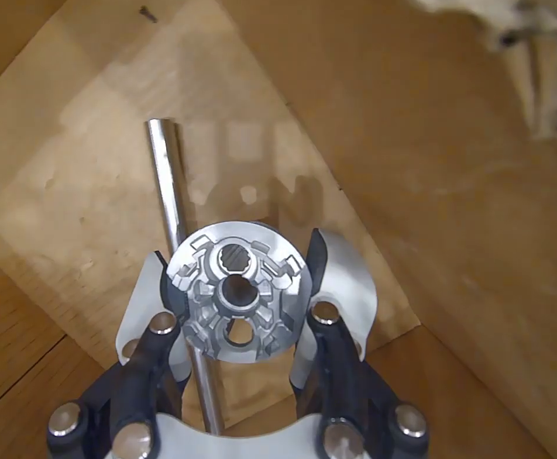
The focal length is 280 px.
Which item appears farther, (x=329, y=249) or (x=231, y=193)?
(x=231, y=193)

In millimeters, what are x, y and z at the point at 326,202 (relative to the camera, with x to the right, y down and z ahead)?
(29, -14, 175)

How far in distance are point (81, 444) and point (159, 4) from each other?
0.190 m

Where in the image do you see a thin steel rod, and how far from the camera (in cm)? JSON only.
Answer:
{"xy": [169, 182], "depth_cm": 15.6}

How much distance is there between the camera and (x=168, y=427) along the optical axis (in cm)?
5.7

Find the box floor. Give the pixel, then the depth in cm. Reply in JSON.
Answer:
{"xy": [32, 195], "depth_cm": 16.5}

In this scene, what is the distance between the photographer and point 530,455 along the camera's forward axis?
4.36 inches

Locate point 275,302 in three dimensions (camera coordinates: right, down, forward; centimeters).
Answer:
(-0.1, 2.7, 10.0)

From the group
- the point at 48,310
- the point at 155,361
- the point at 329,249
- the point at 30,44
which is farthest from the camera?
the point at 48,310

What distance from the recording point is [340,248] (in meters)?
0.103

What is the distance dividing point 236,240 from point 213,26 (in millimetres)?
123

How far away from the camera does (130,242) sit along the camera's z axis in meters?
0.177

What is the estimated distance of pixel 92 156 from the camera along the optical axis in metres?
0.161

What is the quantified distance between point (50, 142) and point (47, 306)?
0.115 meters

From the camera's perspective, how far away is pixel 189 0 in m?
0.143

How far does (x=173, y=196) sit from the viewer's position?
15.8 centimetres

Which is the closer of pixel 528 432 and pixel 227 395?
pixel 528 432

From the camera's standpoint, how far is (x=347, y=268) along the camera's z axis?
0.316ft

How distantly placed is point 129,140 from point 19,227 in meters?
0.098

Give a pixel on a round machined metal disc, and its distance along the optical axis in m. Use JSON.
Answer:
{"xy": [237, 297], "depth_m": 0.102}
